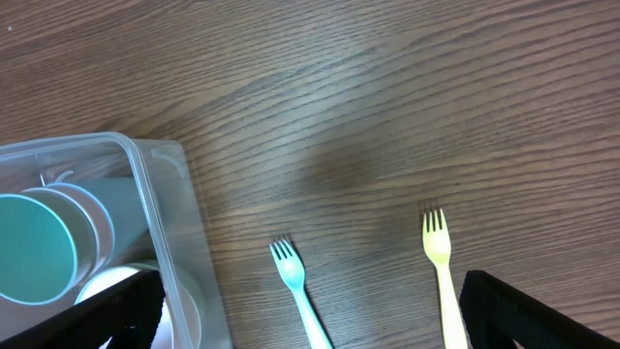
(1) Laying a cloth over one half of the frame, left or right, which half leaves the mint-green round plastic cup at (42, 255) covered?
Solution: Left.
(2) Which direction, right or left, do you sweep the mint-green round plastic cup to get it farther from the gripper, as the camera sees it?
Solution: Left.
